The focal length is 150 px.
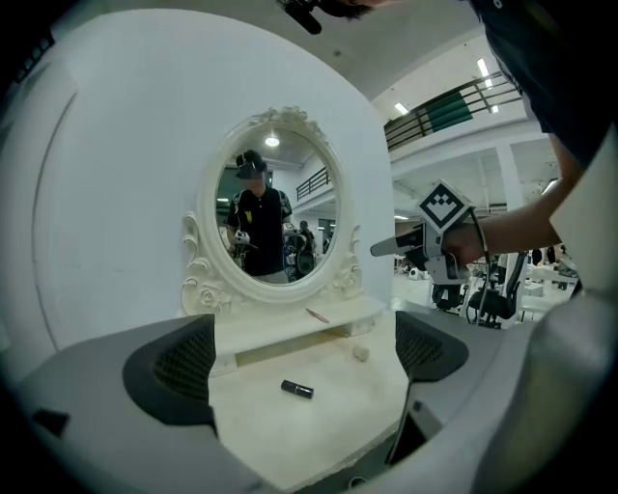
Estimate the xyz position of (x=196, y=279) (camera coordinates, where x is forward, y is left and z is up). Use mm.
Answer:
(358, 326, -98)

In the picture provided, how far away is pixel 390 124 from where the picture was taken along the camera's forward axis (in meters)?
2.45

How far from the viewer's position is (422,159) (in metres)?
1.95

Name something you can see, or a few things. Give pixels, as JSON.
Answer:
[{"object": "short black lipstick tube", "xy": [297, 390]}]

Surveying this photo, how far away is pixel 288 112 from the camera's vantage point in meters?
0.43

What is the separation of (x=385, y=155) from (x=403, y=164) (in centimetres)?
219.9

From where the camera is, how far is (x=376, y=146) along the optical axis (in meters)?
0.76

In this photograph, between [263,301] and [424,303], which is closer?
[263,301]

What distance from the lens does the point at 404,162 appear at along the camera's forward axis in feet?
7.46

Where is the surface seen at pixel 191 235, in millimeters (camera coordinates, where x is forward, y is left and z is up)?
(347, 331, 28)

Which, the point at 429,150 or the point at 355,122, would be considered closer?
the point at 355,122

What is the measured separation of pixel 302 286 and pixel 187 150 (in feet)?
1.94

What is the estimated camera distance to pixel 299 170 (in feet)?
1.80

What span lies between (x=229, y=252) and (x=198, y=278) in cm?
12.0

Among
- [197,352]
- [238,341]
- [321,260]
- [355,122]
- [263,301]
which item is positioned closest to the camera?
[197,352]

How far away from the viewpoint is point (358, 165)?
660 millimetres

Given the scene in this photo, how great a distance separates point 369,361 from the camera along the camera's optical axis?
35.3 centimetres

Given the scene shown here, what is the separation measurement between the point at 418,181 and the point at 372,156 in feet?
10.26
